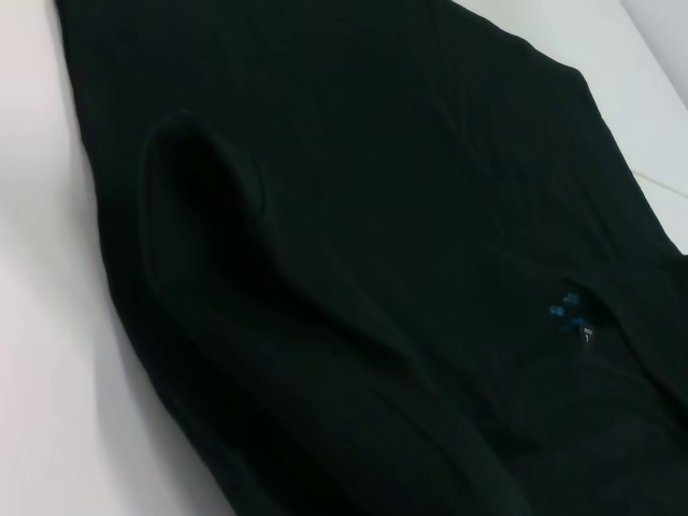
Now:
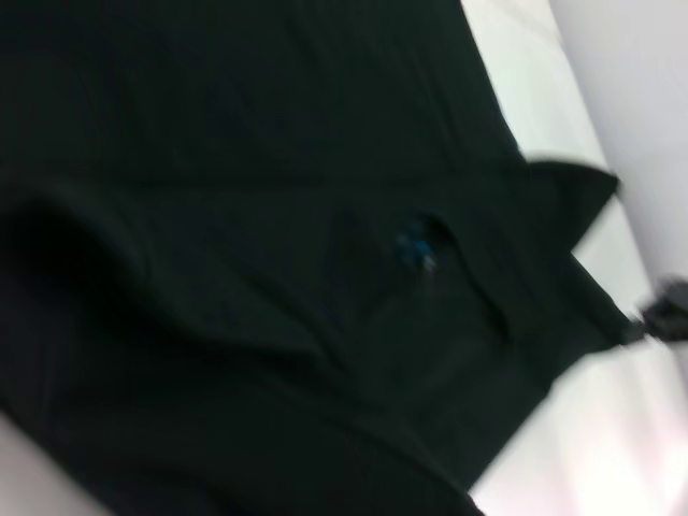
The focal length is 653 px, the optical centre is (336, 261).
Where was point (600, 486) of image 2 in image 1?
out of view
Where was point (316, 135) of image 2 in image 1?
[566, 388]
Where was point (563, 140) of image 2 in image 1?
out of view
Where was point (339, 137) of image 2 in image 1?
[586, 386]
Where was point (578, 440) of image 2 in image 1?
out of view
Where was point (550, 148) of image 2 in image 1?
out of view
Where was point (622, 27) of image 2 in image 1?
out of view
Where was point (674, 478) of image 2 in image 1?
out of view
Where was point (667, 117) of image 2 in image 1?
out of view
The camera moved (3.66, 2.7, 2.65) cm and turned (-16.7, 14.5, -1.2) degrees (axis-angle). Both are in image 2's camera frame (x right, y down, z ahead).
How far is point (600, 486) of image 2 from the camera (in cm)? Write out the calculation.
In image 1: out of view, so can't triangulate
Depth by eye: about 48.0 cm
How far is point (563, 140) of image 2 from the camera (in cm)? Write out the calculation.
In image 1: out of view, so can't triangulate
Depth by eye: about 69.6 cm
